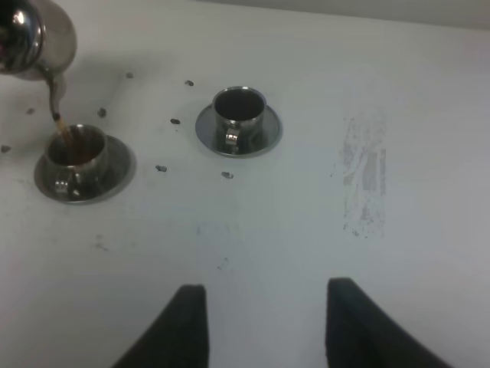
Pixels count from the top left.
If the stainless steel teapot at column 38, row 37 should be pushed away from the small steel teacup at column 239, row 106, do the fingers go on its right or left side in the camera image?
right

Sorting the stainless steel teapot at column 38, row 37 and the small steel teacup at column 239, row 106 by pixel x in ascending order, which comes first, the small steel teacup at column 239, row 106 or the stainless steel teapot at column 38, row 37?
the stainless steel teapot

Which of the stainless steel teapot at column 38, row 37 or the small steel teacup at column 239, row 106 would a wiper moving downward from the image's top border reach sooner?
the stainless steel teapot

